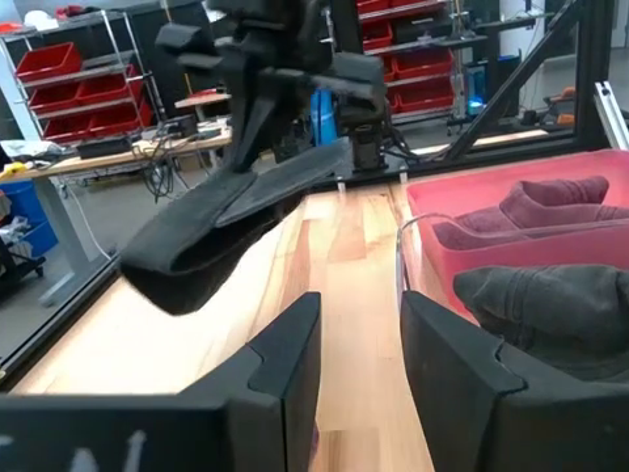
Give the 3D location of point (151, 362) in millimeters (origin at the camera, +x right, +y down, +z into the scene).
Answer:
(-157, 122, 409)

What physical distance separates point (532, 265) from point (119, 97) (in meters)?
5.017

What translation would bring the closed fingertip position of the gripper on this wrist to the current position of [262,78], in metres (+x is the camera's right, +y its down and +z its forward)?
(-0.051, -0.137, 0.206)

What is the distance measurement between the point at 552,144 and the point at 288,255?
499 millimetres

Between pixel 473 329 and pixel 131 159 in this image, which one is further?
pixel 131 159

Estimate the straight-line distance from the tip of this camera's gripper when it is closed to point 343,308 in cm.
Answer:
32.2

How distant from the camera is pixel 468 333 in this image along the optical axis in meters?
0.078

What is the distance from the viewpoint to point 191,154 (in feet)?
6.988

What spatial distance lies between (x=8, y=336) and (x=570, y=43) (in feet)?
9.882

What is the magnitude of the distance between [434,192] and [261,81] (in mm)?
271

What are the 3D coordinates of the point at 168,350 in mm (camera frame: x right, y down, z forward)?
(-145, 114, 422)

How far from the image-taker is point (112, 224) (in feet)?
11.179

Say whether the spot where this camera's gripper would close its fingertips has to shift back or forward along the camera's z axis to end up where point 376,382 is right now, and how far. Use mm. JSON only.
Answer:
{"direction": "forward", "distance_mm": 214}

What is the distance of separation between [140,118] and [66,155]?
2.305 metres

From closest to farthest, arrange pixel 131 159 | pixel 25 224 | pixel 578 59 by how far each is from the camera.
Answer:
pixel 578 59 → pixel 131 159 → pixel 25 224

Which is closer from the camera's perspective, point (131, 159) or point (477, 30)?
point (131, 159)

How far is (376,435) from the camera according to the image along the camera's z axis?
27.9 centimetres

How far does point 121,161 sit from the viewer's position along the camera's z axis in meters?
2.188

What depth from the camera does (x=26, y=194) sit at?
3.366 metres

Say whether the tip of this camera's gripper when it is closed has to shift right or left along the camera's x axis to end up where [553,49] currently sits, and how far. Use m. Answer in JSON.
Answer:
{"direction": "right", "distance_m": 0.361}

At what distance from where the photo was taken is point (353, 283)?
1.528ft

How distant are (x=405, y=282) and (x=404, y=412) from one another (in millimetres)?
171

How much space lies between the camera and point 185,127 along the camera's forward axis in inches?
87.97

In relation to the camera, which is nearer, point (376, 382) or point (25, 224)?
point (376, 382)

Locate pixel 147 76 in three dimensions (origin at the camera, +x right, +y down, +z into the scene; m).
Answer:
(-1.714, -1.636, 4.394)

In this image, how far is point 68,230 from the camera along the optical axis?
2950mm

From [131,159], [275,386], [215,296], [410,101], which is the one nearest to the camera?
[275,386]
